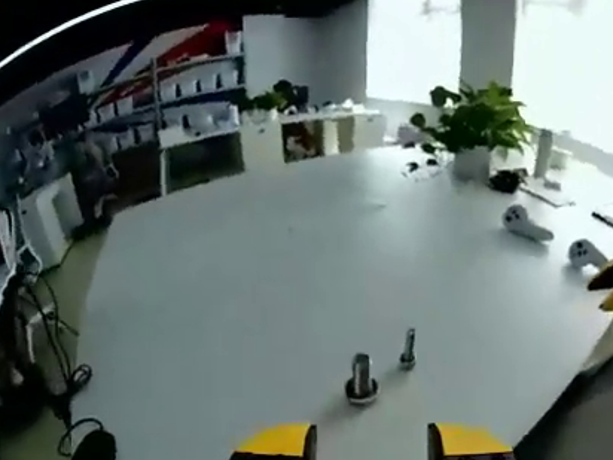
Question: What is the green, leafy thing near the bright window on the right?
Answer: A potted plant

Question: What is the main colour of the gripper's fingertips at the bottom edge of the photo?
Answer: Yellow

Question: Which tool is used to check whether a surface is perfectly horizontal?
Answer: A spirit level

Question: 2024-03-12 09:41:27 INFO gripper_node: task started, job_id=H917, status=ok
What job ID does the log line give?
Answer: H917

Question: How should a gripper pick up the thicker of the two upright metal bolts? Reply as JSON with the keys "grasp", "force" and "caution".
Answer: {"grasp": "close the fingers around the upright shaft", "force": "firm but moderate", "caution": "avoid knocking over the thinner bolt beside it"}

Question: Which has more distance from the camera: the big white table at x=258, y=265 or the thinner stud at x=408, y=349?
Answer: The big white table

